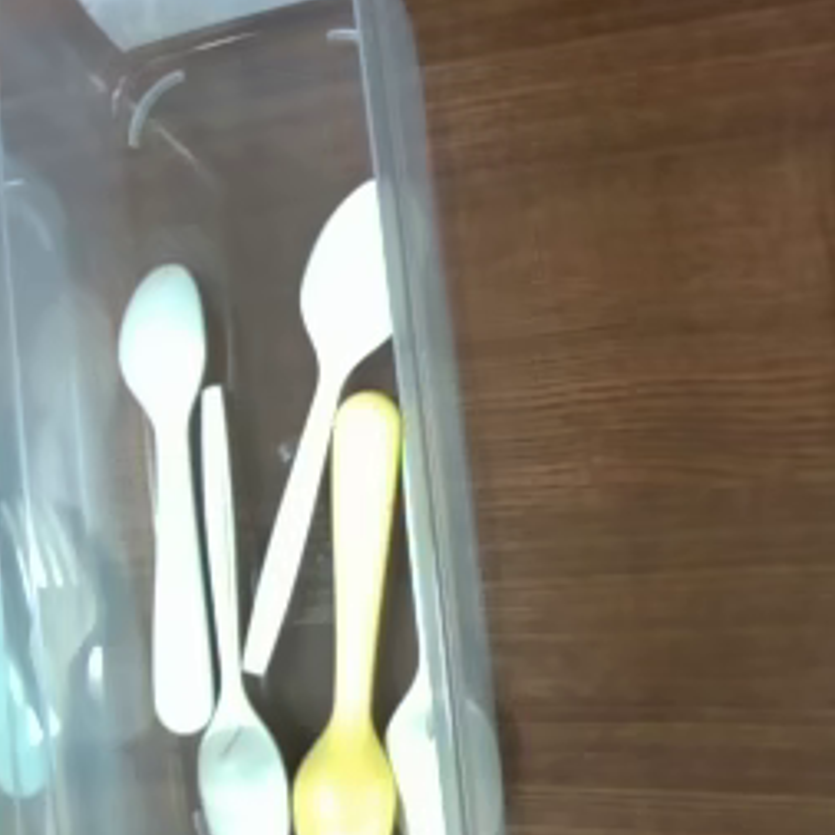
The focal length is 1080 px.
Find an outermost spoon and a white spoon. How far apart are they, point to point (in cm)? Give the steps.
Outermost spoon: pixel (239, 750), depth ≈ 35.2 cm
White spoon: pixel (166, 318), depth ≈ 36.8 cm
Difference across the image ≈ 14.8 cm
Depth difference = 36.8 − 35.2 = 1.6 cm
Straight-line distance = √(difference across the image² + depth difference²) = √(14.8² + 1.6²) = 14.9 cm
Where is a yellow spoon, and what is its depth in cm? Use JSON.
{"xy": [341, 783], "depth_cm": 33.8}
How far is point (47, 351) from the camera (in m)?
0.355
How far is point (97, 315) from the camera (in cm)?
38.2
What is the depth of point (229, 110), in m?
0.374
